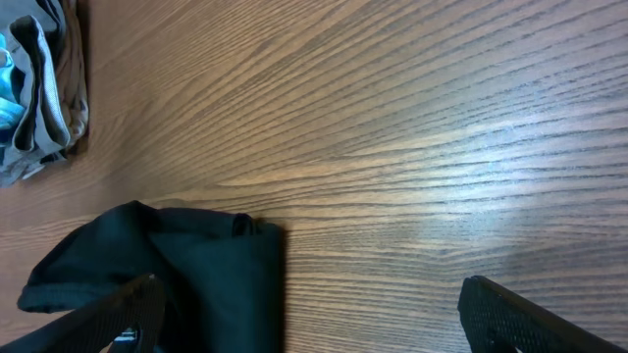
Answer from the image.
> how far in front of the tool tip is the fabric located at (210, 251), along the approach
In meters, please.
0.124 meters.
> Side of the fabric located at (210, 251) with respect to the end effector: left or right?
Left.
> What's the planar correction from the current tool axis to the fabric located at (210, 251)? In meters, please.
0.078 meters left and 0.083 meters down.
